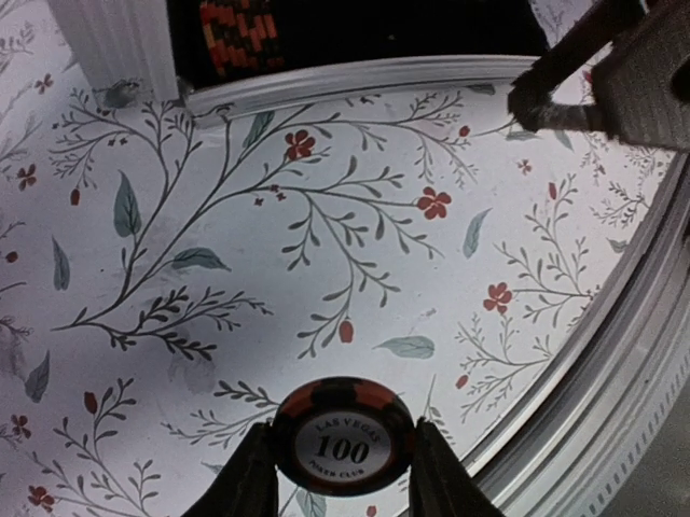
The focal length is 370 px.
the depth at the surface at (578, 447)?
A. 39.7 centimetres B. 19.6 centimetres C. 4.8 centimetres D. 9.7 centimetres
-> B.
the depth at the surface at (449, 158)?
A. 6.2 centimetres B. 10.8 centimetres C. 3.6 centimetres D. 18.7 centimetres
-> D.
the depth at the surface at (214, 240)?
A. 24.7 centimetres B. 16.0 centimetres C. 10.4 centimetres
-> B.
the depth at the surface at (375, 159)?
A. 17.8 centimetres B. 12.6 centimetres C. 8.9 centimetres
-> A.
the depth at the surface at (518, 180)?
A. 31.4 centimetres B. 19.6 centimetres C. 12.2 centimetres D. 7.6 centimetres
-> B.
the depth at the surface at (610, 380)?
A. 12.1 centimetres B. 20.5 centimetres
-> B.
